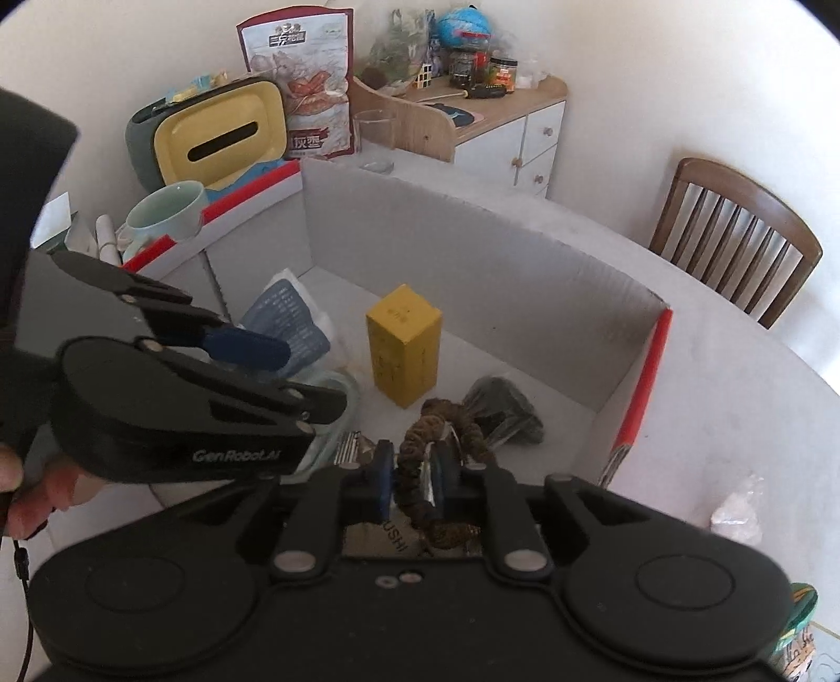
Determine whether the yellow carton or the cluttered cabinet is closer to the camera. The yellow carton is nearer the lens.
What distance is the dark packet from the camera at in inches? Approximately 8.4 inches.
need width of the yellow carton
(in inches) Best guess: 1.6 inches.
